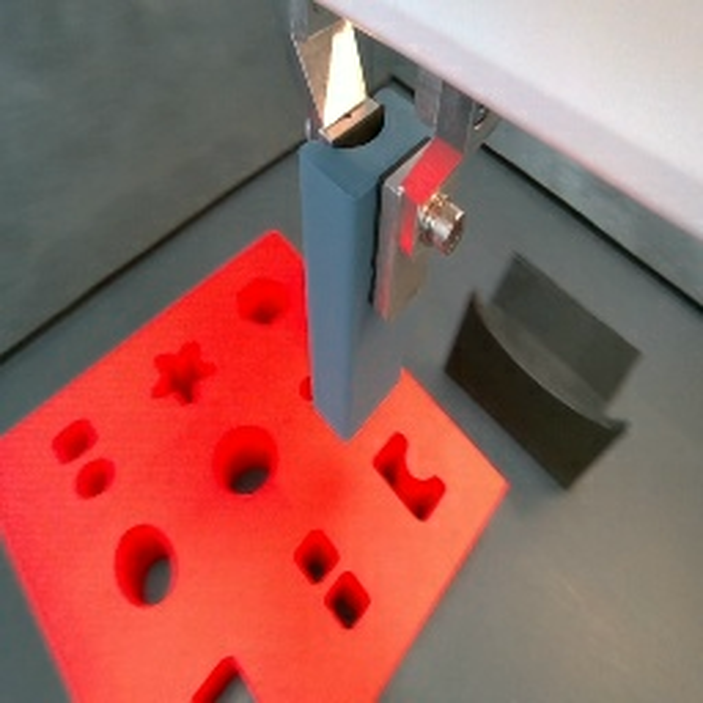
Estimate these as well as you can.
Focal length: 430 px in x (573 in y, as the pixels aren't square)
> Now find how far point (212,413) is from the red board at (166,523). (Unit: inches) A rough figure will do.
2 in
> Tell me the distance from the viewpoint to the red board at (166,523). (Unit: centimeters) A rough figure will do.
24 cm
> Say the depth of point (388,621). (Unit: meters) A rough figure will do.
0.23 m
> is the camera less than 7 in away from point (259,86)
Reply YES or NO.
NO
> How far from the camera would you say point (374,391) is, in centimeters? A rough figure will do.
19 cm
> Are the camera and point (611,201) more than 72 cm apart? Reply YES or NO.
NO
